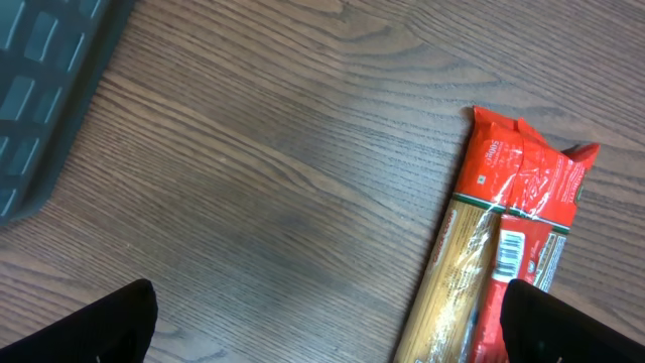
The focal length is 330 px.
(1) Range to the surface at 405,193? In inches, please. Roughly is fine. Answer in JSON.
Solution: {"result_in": 10}
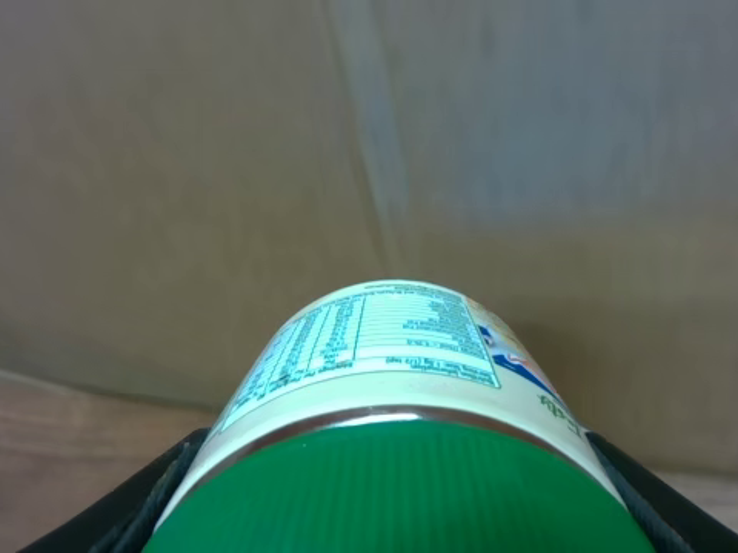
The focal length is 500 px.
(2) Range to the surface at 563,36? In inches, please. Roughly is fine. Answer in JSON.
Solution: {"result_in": 5}
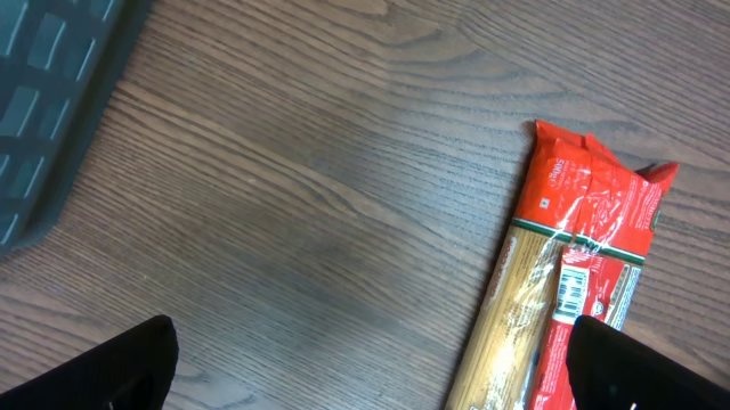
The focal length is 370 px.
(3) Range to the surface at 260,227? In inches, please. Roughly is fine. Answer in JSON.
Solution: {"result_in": 10}
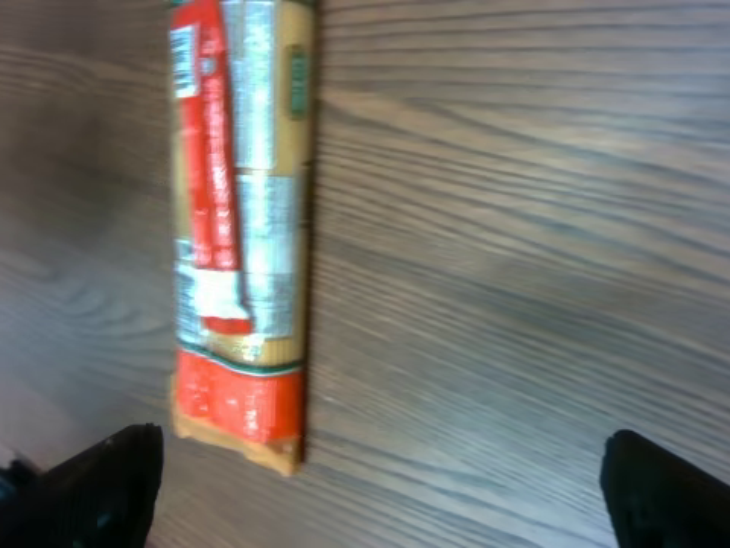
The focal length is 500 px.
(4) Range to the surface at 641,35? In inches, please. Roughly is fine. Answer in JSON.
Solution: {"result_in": 7}
